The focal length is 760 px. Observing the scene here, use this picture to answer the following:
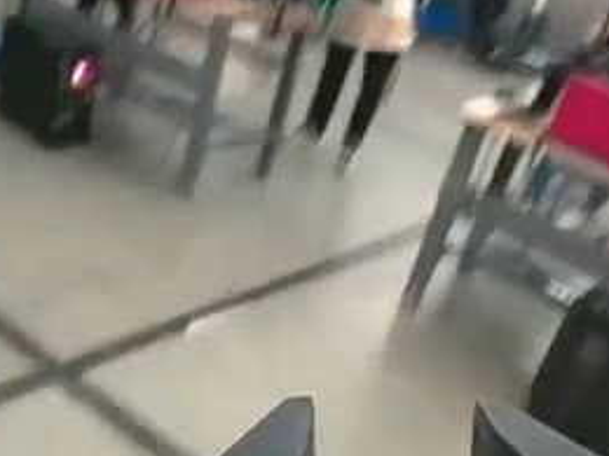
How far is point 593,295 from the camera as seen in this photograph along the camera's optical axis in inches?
97.45

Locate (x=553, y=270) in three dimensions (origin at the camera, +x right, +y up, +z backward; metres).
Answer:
(1.024, -0.173, -3.096)

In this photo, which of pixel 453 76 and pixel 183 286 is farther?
pixel 453 76

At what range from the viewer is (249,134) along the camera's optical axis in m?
3.77

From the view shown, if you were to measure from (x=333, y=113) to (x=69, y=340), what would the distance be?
2.55 m

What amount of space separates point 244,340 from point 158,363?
35.4 cm

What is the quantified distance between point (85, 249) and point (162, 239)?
0.34 metres

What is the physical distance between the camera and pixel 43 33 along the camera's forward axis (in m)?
3.46

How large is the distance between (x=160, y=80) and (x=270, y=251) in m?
0.99

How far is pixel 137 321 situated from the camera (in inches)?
99.19

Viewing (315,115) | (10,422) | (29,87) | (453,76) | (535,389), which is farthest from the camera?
(453,76)

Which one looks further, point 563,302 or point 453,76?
point 453,76

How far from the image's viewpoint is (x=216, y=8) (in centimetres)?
322.5

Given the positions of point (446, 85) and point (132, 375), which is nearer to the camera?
point (132, 375)

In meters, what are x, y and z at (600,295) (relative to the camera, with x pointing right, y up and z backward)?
(0.981, -0.224, -2.479)

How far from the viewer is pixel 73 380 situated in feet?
7.11

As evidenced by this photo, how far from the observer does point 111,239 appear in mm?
2981

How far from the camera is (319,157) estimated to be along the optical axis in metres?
4.47

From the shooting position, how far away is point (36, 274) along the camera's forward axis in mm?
2616

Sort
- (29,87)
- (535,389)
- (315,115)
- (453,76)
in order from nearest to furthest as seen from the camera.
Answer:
(535,389), (29,87), (315,115), (453,76)

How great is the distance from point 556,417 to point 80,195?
6.827ft

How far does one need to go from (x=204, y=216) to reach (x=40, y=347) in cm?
123.2

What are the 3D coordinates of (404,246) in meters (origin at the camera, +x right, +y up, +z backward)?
(0.481, -0.094, -3.685)
